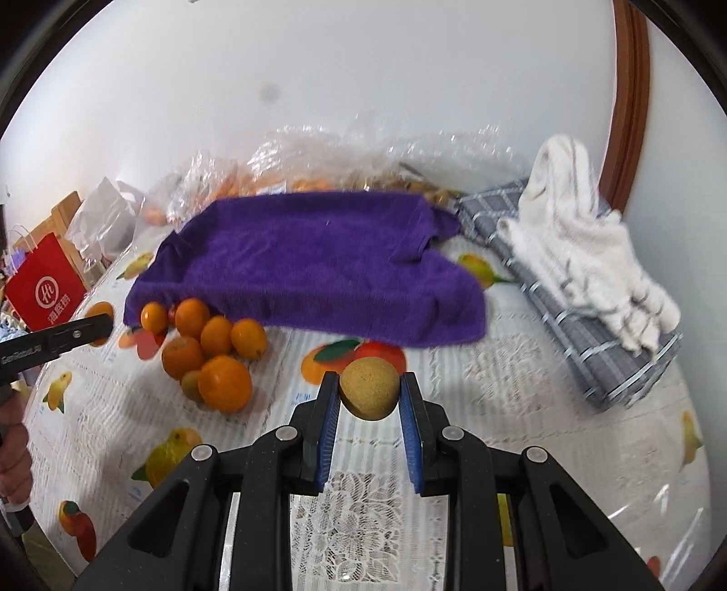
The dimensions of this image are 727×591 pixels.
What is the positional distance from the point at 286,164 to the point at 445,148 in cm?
25.4

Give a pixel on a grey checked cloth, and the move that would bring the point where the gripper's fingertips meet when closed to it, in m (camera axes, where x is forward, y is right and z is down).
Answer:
(590, 337), offset (0.062, 0.197, -0.012)

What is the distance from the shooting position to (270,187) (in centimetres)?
40.7

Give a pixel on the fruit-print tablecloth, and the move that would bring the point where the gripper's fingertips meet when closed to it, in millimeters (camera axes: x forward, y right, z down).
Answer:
[499,408], offset (55, 97, 38)

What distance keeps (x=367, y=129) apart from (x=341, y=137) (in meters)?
0.050

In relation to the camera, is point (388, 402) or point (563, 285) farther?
point (563, 285)

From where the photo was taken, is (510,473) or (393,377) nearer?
(510,473)

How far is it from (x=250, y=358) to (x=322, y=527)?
0.144 metres

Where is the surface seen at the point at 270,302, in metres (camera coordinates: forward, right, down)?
(0.231, -0.085, -0.006)

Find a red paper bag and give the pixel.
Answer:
(46, 286)

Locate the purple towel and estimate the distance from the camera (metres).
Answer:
[308, 263], 0.301 metres

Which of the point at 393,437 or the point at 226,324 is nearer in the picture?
the point at 393,437

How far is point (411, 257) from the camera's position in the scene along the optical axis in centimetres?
28.3

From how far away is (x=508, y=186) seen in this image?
1.132ft

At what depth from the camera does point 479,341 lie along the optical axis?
0.748 ft

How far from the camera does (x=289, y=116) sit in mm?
401

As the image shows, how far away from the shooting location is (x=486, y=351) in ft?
0.725

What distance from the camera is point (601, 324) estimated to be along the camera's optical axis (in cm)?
19.8

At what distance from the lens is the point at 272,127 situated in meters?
0.416

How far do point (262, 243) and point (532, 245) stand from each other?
1.043ft

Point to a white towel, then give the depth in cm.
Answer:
[585, 236], 20.5 cm

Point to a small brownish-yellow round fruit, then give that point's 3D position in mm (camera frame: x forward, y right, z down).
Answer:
(368, 393), at (106, 0, 33)

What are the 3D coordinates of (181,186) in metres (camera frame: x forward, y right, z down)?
(0.387, -0.338, -0.222)
